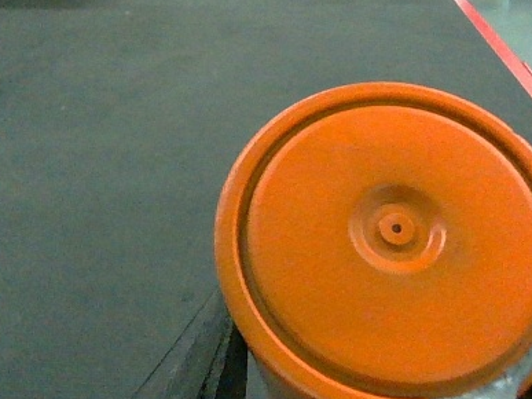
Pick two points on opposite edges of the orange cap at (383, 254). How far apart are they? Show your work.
Real size ≈ 4.1 cm
Opposite edges: (313, 395), (462, 99)
Apparent size = √((462 - 313)² + (395 - 99)²) = 331 px
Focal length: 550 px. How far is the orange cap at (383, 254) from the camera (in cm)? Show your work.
Distance from the camera = focal length × real size / apparent size = 550 × 4.1 / 331 = 6.8 cm
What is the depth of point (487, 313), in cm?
6.6
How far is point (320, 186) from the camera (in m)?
0.069
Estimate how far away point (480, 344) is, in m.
0.065
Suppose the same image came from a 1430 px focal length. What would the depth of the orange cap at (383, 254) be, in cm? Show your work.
Distance from the camera = focal length × real size / apparent size = 1430 × 4.1 / 331 = 17.7 cm
